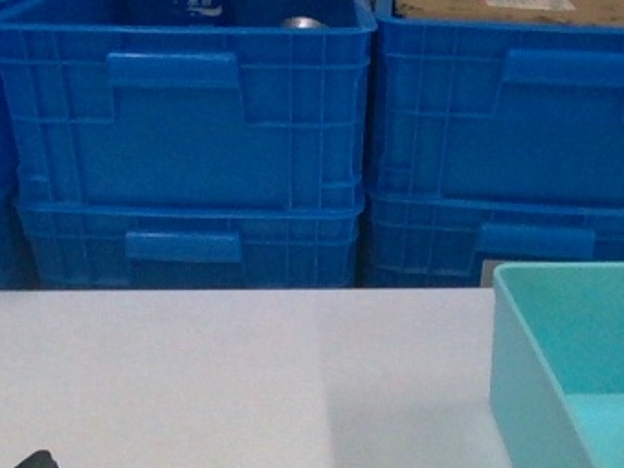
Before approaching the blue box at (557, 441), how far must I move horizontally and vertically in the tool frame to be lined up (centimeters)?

right by 11.1 centimeters, then down by 17.1 centimeters

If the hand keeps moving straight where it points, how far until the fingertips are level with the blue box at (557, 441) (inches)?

approx. 7.6 inches

